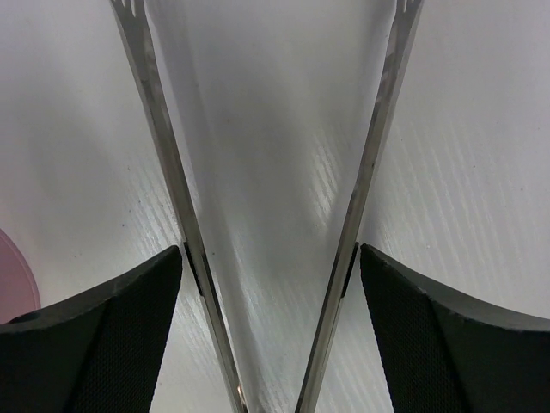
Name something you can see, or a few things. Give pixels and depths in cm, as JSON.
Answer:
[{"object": "lunch box", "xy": [13, 288], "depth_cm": 14.7}]

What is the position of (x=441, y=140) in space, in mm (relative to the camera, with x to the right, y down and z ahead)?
(71, -28, 141)

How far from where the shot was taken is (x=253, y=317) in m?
0.160

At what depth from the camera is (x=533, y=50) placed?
13.4cm

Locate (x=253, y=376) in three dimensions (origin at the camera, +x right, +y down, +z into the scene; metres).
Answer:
(-0.010, 0.084, 0.166)

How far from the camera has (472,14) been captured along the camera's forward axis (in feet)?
0.431

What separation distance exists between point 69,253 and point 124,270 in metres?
0.027

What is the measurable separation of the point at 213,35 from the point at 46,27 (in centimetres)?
6.8

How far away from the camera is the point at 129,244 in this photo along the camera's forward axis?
153mm

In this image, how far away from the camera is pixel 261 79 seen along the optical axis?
0.452 feet

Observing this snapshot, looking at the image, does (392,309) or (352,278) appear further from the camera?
(352,278)

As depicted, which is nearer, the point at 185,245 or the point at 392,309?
the point at 392,309

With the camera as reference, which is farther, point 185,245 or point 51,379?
point 185,245

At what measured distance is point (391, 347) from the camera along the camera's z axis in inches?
4.41

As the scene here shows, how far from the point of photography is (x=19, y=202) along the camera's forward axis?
15.0 centimetres

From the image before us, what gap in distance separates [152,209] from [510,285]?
0.167 meters

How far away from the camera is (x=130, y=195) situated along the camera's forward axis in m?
0.149

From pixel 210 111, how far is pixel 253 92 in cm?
2.0
